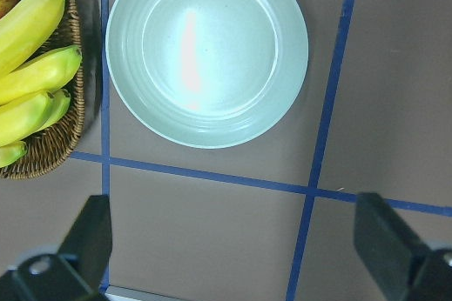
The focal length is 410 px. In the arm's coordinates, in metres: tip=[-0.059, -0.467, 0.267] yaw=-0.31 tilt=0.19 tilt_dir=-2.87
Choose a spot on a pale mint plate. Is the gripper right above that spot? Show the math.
Pale mint plate: at (206, 41)
Where the gripper would land: (261, 63)
Gap right in the image ≈ -0.054 m
Gap up in the image ≈ 0.021 m
Image right, in the arm's axes = (cos(yaw), sin(yaw)) = (cos(-0.31), sin(-0.31)) = (0.952, -0.305)
Image up, in the arm's axes = (-sin(yaw), cos(yaw)) = (0.305, 0.952)
Move = gap right * image right + gap up * image up = -0.054 * (0.952, -0.305) + 0.021 * (0.305, 0.952) = (-0.045, 0.036) m
New position = tip + move = (-0.059, -0.467) + (-0.045, 0.036) = (-0.104, -0.431) m
Length of the move = sqrt((-0.045)^2 + 0.036^2) = 0.058 m
Lined up (within 0.02 m)? 0.058 >= 0.02, so no
